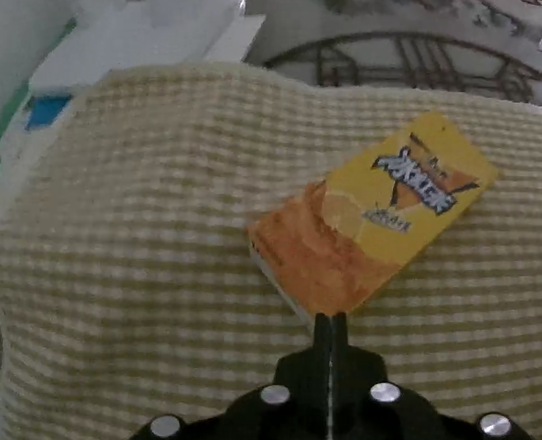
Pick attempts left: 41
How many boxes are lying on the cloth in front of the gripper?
There is one box lying there.
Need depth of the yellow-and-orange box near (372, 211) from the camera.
About 0.163 meters
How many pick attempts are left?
There are 41 pick attempts left.
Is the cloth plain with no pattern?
No, the cloth has a checked pattern.
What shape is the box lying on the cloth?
It is a flat rectangular box.
